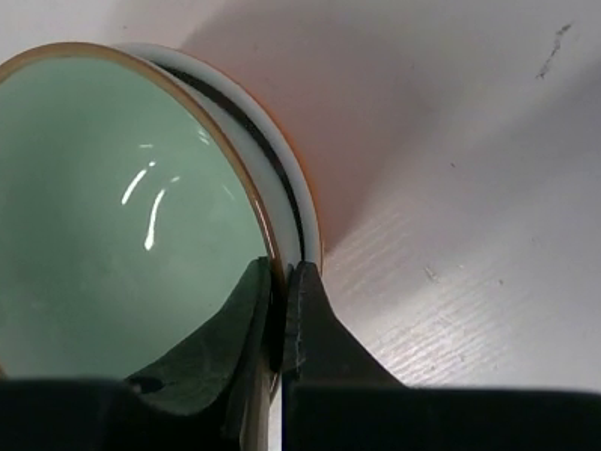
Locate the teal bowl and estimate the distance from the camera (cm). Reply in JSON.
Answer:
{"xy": [100, 222], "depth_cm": 19.6}

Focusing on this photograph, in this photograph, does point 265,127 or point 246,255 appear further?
point 246,255

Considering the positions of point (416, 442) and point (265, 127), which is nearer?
point (416, 442)

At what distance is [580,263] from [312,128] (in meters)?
0.10

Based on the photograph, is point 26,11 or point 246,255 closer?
point 246,255

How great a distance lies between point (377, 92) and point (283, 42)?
0.04m

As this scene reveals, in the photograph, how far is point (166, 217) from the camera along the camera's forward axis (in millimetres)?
196

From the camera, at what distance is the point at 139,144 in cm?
18.5

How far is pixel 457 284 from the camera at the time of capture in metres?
0.21

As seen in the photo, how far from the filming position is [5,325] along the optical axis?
193 millimetres

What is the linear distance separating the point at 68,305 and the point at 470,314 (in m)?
0.14

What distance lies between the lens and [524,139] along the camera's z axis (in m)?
0.19

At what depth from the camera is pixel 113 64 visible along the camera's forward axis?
0.500ft

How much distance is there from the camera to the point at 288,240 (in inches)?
5.78

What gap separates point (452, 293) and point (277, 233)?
0.306ft

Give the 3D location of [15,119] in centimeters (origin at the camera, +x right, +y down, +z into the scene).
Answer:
(-8.3, -3.1, 17.0)

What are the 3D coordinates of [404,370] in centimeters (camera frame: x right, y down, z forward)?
(3.9, 5.3, 22.1)

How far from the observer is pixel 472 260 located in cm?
20.3
